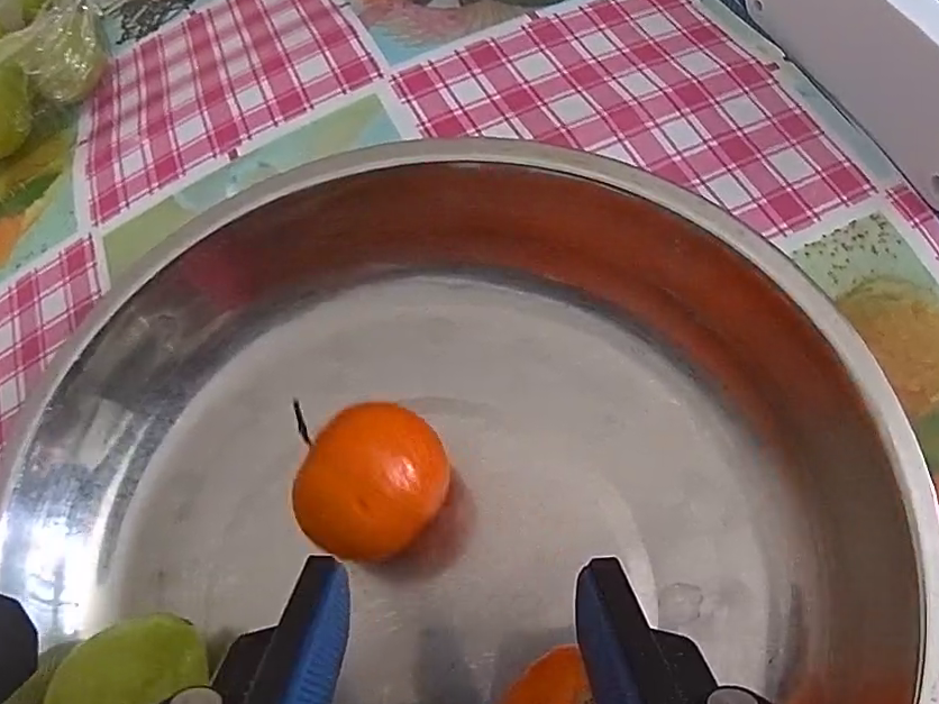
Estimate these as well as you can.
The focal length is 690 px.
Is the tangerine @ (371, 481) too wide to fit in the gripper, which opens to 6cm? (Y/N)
N
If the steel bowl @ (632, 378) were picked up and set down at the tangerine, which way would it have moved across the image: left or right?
Left
